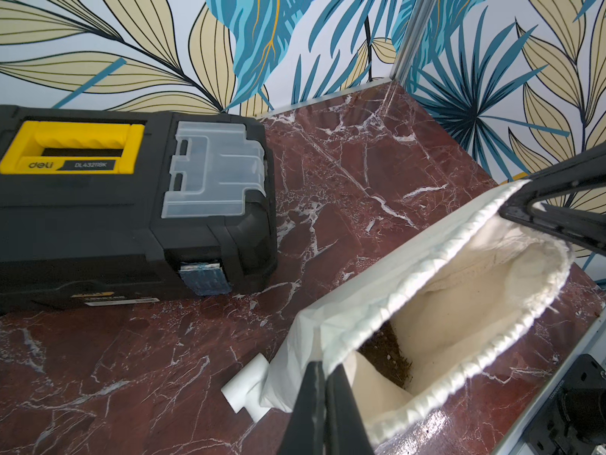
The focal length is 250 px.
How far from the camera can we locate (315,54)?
60.2 cm

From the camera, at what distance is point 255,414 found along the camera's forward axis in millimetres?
321

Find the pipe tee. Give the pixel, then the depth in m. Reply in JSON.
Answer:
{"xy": [246, 388], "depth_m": 0.331}

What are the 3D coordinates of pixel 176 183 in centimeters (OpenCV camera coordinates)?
(-13.5, -4.4, 28.8)

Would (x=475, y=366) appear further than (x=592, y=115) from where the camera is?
No

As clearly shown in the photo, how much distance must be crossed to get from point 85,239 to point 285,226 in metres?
0.284

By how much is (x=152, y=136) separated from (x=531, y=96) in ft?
2.356

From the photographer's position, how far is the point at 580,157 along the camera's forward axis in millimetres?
122

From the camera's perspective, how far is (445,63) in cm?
64.9

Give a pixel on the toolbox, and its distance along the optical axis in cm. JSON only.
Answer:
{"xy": [78, 228], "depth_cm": 25.8}

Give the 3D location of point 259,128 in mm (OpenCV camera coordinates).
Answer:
(-57, -125, 350)

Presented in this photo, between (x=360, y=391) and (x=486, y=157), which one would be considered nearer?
(x=360, y=391)

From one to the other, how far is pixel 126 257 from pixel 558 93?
2.522 feet

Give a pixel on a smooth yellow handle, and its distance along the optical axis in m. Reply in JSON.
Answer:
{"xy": [74, 142], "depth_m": 0.311}

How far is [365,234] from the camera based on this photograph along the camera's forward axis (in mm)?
492

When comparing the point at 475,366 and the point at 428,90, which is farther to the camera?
the point at 428,90

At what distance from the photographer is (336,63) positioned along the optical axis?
65.2 cm

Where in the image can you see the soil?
[386, 352]

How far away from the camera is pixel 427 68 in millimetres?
698

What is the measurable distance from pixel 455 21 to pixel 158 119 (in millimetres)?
699

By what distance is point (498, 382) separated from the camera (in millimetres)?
386
